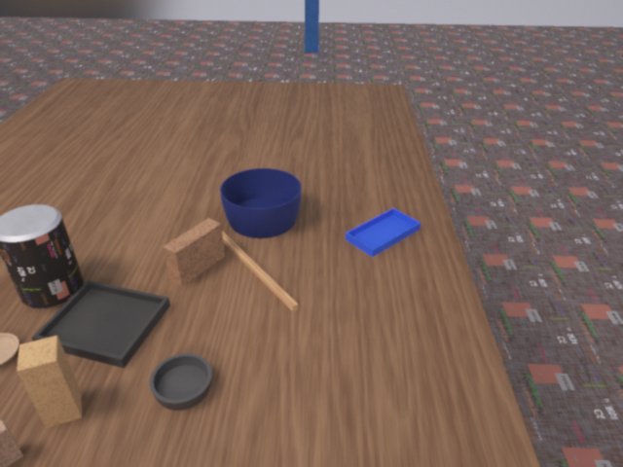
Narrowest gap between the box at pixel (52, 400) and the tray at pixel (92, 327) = 1.6in
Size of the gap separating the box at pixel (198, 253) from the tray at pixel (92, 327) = 1.4in
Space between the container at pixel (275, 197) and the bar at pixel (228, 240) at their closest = 0.6in
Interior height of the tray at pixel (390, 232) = 0.4in
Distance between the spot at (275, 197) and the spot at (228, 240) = 5.2in
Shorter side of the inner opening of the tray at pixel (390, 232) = 2.0in
